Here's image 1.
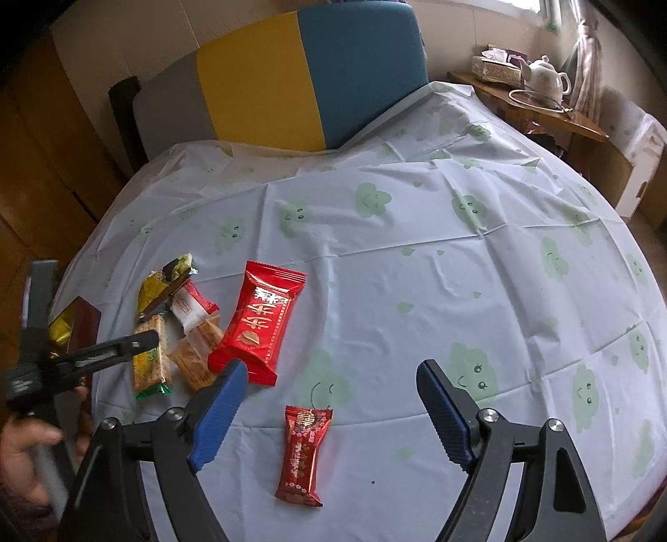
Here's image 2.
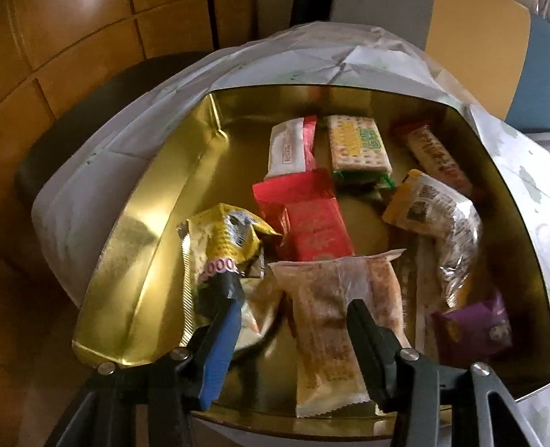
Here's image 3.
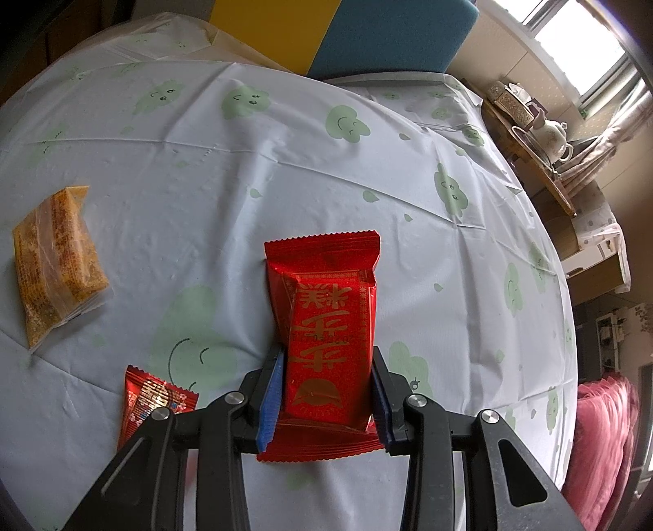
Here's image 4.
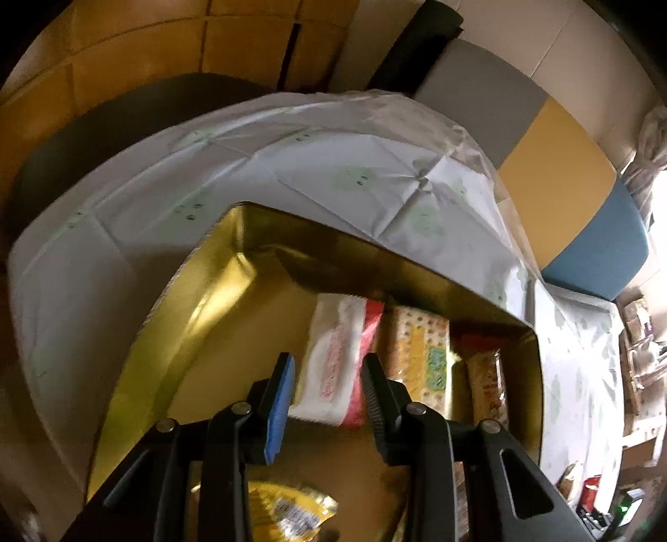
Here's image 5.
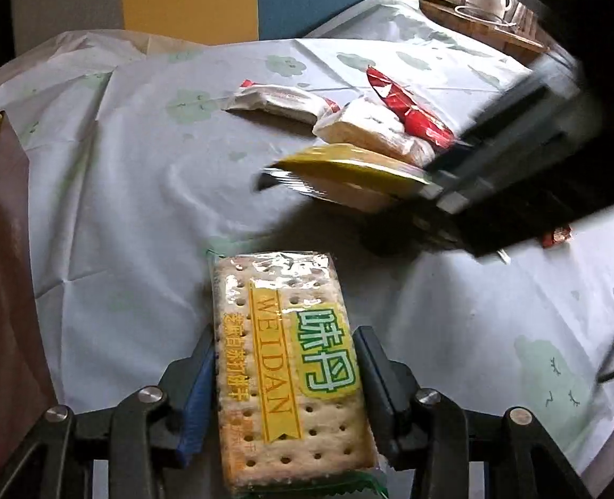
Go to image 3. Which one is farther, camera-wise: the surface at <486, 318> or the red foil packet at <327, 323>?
the surface at <486, 318>
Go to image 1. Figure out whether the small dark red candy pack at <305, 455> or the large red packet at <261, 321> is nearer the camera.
the small dark red candy pack
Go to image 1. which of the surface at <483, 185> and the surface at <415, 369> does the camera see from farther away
the surface at <483, 185>
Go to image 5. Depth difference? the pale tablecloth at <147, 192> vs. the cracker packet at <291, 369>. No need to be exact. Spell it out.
seventy-six millimetres
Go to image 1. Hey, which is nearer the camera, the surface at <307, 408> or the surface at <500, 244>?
the surface at <307, 408>
